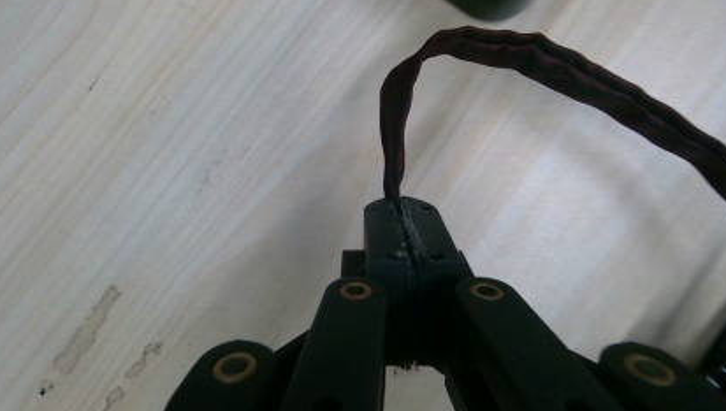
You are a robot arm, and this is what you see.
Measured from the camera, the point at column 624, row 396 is 0.054 metres away.
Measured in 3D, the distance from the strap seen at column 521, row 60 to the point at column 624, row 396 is 0.120 metres.
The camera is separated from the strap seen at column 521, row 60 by 0.140 metres.
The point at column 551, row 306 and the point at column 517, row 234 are 0.030 metres apart.
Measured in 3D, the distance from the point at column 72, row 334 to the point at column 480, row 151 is 0.171 metres.
